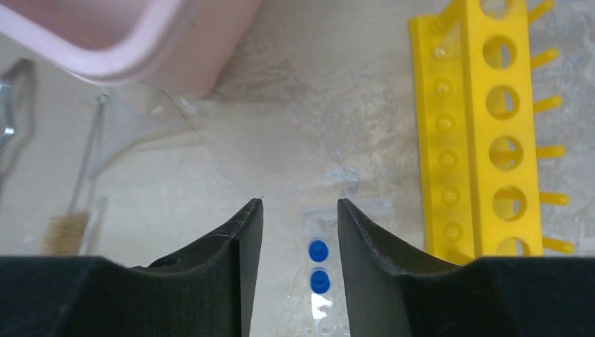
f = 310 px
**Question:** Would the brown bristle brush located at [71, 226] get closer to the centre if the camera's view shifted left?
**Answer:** yes

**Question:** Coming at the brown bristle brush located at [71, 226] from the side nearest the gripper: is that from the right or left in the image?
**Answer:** right

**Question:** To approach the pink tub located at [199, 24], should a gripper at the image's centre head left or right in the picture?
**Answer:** left

